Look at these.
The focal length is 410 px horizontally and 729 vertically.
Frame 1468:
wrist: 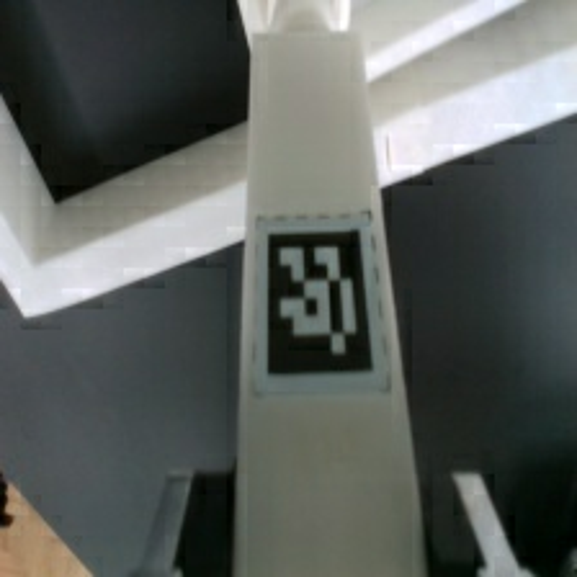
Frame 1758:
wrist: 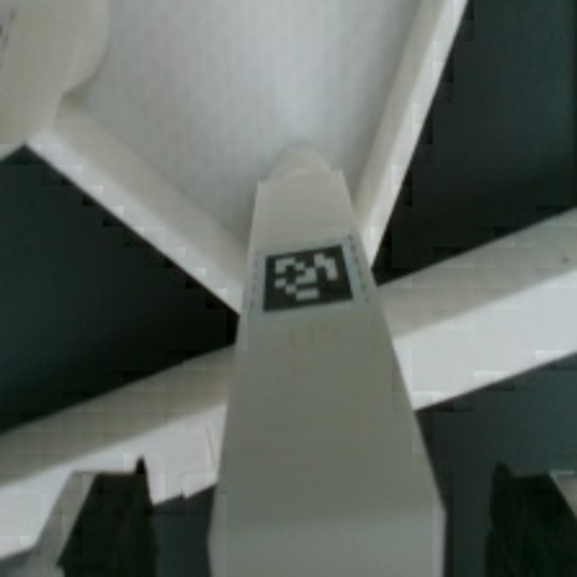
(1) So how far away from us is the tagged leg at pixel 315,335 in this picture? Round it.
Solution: roughly 0.08 m
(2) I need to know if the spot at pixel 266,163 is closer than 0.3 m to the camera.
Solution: yes
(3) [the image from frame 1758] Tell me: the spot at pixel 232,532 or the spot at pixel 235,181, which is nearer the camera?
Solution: the spot at pixel 232,532
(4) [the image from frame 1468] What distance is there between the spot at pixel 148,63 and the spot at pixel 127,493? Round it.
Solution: roughly 0.26 m
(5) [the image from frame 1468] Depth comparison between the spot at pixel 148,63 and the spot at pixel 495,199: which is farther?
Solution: the spot at pixel 495,199
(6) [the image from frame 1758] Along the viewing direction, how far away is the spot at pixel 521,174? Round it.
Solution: roughly 0.18 m
